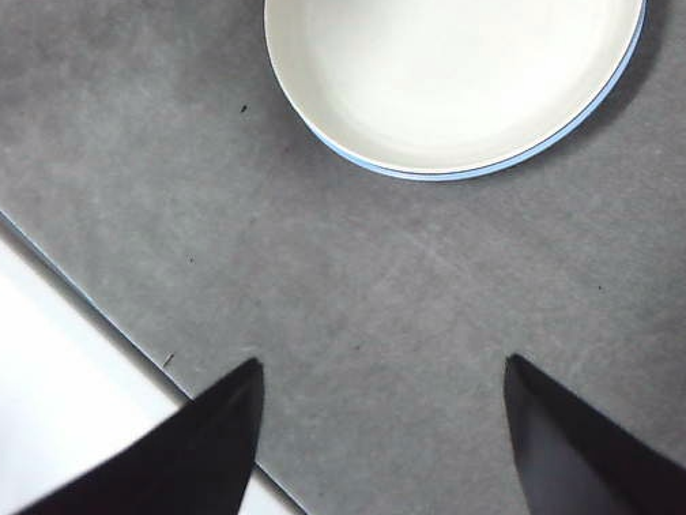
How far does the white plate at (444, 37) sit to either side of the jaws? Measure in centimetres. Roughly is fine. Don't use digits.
Four centimetres to the right
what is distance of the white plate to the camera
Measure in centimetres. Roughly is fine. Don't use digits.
Thirty-five centimetres
